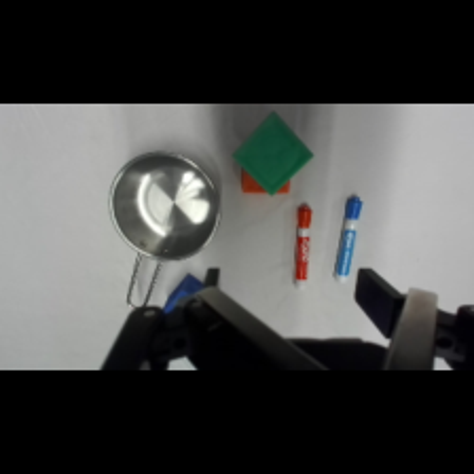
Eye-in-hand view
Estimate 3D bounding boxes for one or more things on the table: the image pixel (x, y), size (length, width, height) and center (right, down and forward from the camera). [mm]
1. blue marker: [354, 206], [125, 23, 16], [158, 4, 370] mm
2. red marker: [305, 214], [119, 18, 16], [96, 14, 372] mm
3. metal pot: [163, 206], [210, 131, 44], [-91, -3, 350] mm

